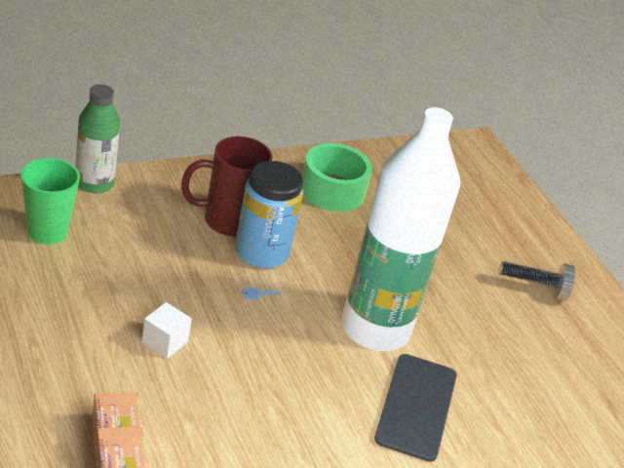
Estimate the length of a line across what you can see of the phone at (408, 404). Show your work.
Real size ~ 7.1 cm
Edges: (386, 398), (446, 416)
Size in the image = sqrt((446 - 386)**2 + (416 - 398)**2) = 63 px
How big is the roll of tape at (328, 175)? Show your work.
Real size ~ 8.8 cm
Edges: (303, 169), (367, 185)
Size in the image = sqrt((367 - 303)**2 + (185 - 169)**2) = 66 px
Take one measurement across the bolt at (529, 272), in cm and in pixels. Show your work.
Real size ~ 9.6 cm
Edges: (499, 265), (573, 284)
Size in the image = sqrt((573 - 499)**2 + (284 - 265)**2) = 76 px
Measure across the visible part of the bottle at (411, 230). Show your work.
Real size ~ 8.6 cm
Edges: (369, 217), (442, 240)
Size in the image = sqrt((442 - 369)**2 + (240 - 217)**2) = 77 px
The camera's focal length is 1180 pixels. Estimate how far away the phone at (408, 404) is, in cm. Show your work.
Distance = focal length * real size / size in the image = 1180 * 7.1 / 63 = 133.0 cm
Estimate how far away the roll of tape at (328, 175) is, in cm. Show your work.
Distance = focal length * real size / size in the image = 1180 * 8.8 / 66 = 157.3 cm
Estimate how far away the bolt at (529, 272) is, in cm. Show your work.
Distance = focal length * real size / size in the image = 1180 * 9.6 / 76 = 149.1 cm
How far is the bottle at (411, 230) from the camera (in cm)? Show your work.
Distance = focal length * real size / size in the image = 1180 * 8.6 / 77 = 131.8 cm
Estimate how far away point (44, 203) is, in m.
1.392
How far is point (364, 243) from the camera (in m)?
1.347
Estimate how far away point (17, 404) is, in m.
1.244
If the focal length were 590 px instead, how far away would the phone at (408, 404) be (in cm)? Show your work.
Distance = focal length * real size / size in the image = 590 * 7.1 / 63 = 66.5 cm
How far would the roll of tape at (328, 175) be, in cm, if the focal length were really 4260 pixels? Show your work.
Distance = focal length * real size / size in the image = 4260 * 8.8 / 66 = 568.0 cm
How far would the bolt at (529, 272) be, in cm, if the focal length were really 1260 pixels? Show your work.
Distance = focal length * real size / size in the image = 1260 * 9.6 / 76 = 159.2 cm
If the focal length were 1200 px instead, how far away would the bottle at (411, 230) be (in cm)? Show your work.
Distance = focal length * real size / size in the image = 1200 * 8.6 / 77 = 134.0 cm
